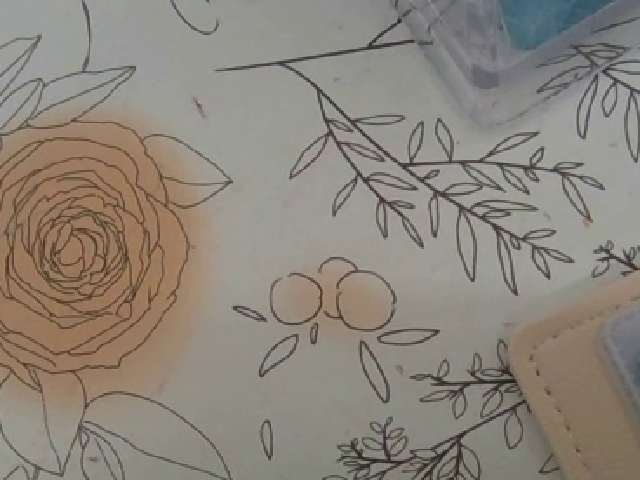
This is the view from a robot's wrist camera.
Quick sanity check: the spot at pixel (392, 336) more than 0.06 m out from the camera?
Yes
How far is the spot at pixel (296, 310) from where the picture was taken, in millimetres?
105
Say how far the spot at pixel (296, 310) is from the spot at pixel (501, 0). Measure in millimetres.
51
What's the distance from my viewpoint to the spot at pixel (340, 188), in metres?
0.107
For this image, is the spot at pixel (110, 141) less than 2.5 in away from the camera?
No
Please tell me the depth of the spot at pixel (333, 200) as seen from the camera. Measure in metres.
0.107
